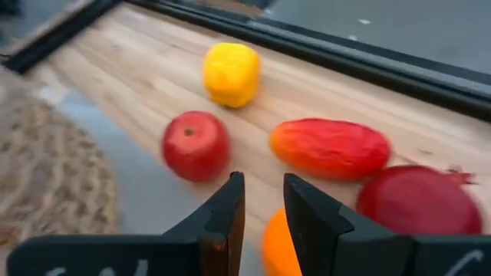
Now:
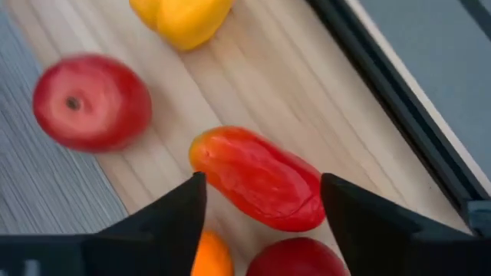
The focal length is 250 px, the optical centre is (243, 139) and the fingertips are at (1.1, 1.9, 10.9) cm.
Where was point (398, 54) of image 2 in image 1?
[383, 58]
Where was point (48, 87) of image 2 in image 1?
[172, 130]
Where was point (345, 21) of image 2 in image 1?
[337, 55]
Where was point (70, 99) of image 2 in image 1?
[187, 129]
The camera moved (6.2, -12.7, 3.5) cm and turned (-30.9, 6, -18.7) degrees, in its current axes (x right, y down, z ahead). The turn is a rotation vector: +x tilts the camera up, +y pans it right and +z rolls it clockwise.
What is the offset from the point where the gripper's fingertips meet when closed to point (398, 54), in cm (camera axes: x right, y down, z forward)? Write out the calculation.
Same point in image 1: (383, 58)
Lens distortion: small
With the camera's turn undone = (383, 58) rotated by (30.9, -6, 18.7) degrees = (438, -57)
Shift in y = -57 − 54 = -111 px
Pixels from centre = -57 − 139 = -196 px
Depth = (focal length × move down − pixels from centre × move ahead) ÷ shift = (250 × (-12.7) − (-196) × 3.5) ÷ (-111) = (-3175 − (-686)) ÷ (-111) = -2489 ÷ (-111) = 22.4 cm
Right of the camera ≈ 14.1 cm
Down from the camera ≈ -7.8 cm
From the fingertips = (right, down, depth) − fingertips = (14.1, -7.8, 22.4) − (1.1, 1.9, 10.9) = (13.0, -9.7, 11.5) cm
Would closing now pinch that exact spot? no
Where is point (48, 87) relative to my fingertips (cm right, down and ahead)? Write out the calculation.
Same point in image 1: (172, 130)
Lens distortion: small
With the camera's turn undone = (172, 130) rotated by (30.9, -6, 18.7) degrees = (157, -61)
Shift in y = -61 − 87 = -148 px
Pixels from centre = -61 − 139 = -200 px
Depth = (focal length × move down − pixels from centre × move ahead) ÷ shift = (250 × (-12.7) − (-200) × 3.5) ÷ (-148) = (-3175 − (-700)) ÷ (-148) = -2475 ÷ (-148) = 16.7 cm
Right of the camera ≈ -13.2 cm
Down from the camera ≈ -3.6 cm
From the fingertips = (right, down, depth) − fingertips = (-13.2, -3.6, 16.7) − (1.1, 1.9, 10.9) = (-14.3, -5.5, 5.8) cm
Would closing now pinch that exact spot? no
